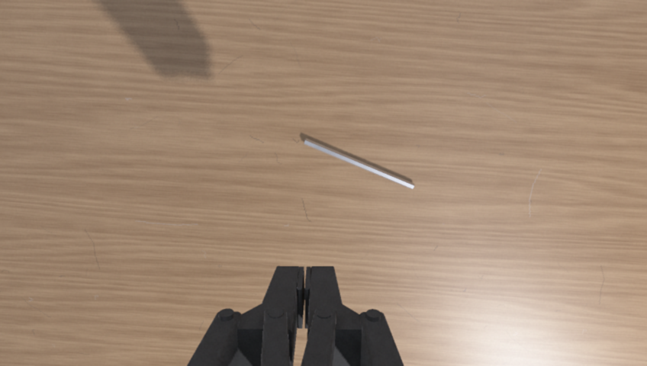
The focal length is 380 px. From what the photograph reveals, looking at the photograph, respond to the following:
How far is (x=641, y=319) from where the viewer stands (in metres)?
0.236

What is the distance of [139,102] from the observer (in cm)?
20.4

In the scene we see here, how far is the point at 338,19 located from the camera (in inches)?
7.51

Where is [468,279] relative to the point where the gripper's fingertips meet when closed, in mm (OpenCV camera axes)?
(95, 17, 76)

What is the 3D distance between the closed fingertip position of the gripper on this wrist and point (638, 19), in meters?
0.207

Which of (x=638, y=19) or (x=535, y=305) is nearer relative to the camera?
(x=638, y=19)

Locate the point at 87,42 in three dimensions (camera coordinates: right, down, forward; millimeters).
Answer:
(-122, -73, 196)

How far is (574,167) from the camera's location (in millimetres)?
210

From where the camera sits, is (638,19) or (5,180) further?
(5,180)

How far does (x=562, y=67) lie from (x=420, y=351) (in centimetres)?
18.6

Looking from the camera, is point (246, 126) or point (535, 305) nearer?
point (246, 126)

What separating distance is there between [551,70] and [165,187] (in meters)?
0.218

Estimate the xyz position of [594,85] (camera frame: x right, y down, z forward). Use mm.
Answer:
(141, -51, 197)

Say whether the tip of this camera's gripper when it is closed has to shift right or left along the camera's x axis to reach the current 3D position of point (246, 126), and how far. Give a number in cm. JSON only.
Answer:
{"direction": "left", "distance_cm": 3.4}

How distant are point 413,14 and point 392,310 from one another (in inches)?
6.74

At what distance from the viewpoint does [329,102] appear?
0.202 metres

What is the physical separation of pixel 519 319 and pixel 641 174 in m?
0.108

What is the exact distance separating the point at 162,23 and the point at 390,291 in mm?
197

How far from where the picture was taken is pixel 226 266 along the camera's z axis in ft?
0.760

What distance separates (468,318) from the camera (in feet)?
0.783

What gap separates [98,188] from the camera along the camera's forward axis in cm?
21.9

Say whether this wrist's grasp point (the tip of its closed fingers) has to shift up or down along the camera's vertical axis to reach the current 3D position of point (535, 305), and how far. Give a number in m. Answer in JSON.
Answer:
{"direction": "down", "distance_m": 0.034}

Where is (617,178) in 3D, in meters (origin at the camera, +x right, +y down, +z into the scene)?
(0.163, -0.002, 0.211)

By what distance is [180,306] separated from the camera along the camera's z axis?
24.0 cm

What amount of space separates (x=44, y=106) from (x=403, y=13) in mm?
197
